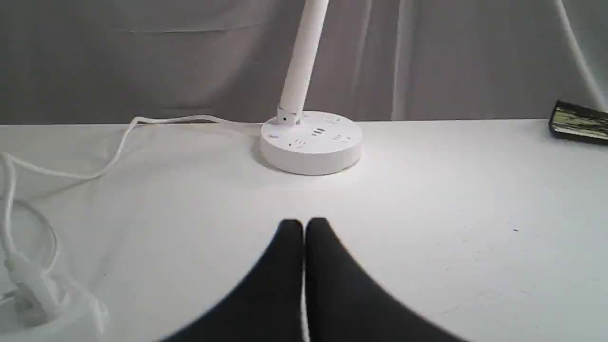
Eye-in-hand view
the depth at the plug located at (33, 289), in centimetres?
30.8 centimetres
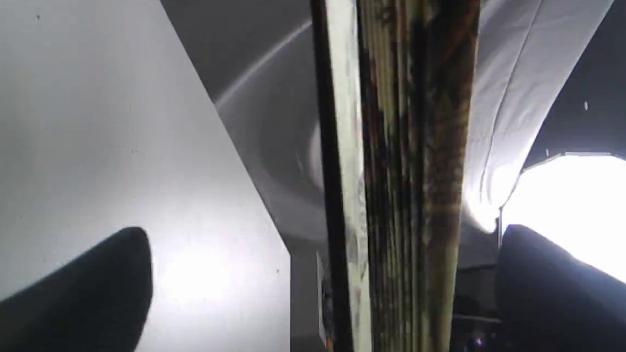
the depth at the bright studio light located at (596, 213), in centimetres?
272.1 centimetres
